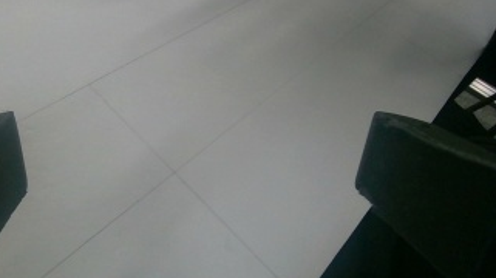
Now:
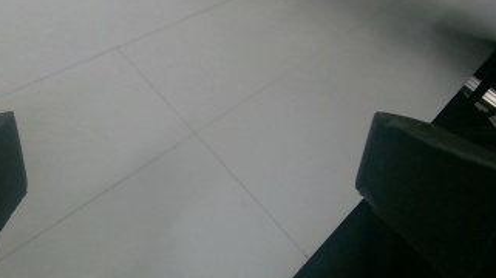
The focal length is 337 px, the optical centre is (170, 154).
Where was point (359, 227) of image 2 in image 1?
[353, 262]
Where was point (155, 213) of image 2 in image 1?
[133, 266]
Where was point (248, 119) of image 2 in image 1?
[229, 152]
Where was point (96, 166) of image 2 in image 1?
[69, 218]
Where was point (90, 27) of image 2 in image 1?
[60, 64]
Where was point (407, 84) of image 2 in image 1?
[394, 98]
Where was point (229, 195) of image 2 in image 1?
[212, 238]
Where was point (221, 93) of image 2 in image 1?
[200, 125]
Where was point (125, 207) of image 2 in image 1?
[101, 262]
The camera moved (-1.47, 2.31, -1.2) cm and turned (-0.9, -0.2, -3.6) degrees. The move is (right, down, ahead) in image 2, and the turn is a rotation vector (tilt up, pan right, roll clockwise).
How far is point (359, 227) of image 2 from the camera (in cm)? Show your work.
Match in image 1: (353, 262)
Lens distortion: small
With the camera's turn undone = (353, 262) rotated by (0.9, 0.2, 3.6) degrees = (347, 268)
Shift in y = 268 - 227 = 41 px
Pixels from centre = 268 - 154 = 114 px
Depth = (focal length · move down - pixels from centre · move ahead) / shift = (337 · 2.31 - 114 · (-1.2)) / 41 = (778.47 - (-136.8)) / 41 = 915.27 / 41 = 22.3 cm
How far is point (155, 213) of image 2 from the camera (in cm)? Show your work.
Match in image 1: (133, 266)
Lens distortion: small
With the camera's turn undone = (133, 266) rotated by (0.9, 0.2, 3.6) degrees = (128, 258)
Shift in y = 258 - 213 = 45 px
Pixels from centre = 258 - 154 = 104 px
Depth = (focal length · move down - pixels from centre · move ahead) / shift = (337 · 2.31 - 104 · (-1.2)) / 45 = (778.47 - (-124.8)) / 45 = 903.27 / 45 = 20.1 cm
